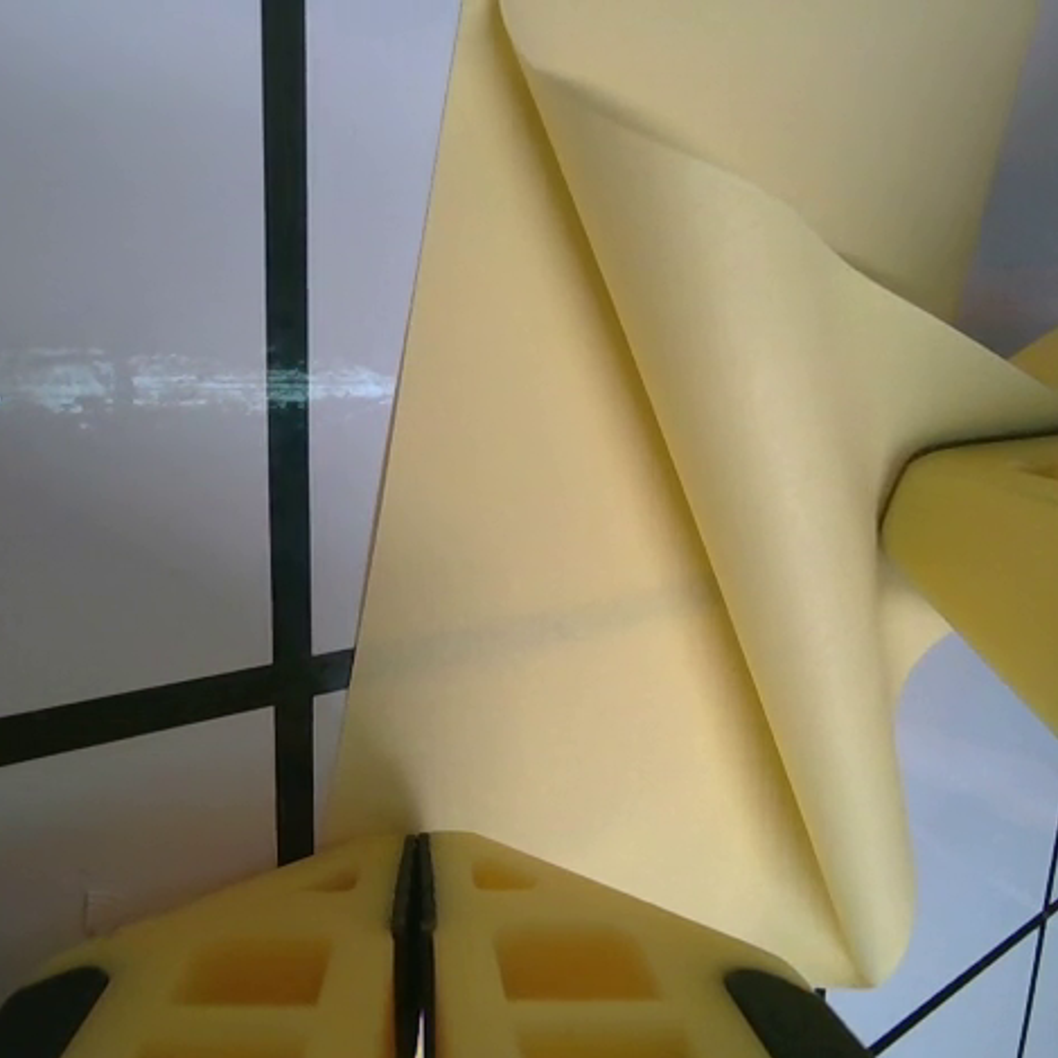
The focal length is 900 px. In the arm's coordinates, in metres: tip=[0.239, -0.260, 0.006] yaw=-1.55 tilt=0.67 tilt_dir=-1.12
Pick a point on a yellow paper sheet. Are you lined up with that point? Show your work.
Yellow paper sheet: pixel (641, 637)
Where the gripper would land if it went straight down: (409, 868)
Offset right in the picture: about 0.033 m
Offset up in the picture: about 0.020 m
Picture right, in the arm's axes = (cos(yaw), sin(yaw)) = (cos(-1.55), sin(-1.55)) = (0.021, -1.000)
Picture up, in the arm's axes = (-sin(yaw), cos(yaw)) = (1.000, 0.021)
Move = offset right * picture right + offset up * picture up = 0.033 * (0.021, -1.000) + 0.020 * (1.000, 0.021) = (0.021, -0.033) m
Goal = tip + move = (0.239, -0.260) + (0.021, -0.033) = (0.260, -0.293) m
Distance to move = sqrt(0.021^2 + (-0.033)^2) = 0.039 m
Lined up (within 0.02 m)? 0.039 >= 0.02, so no
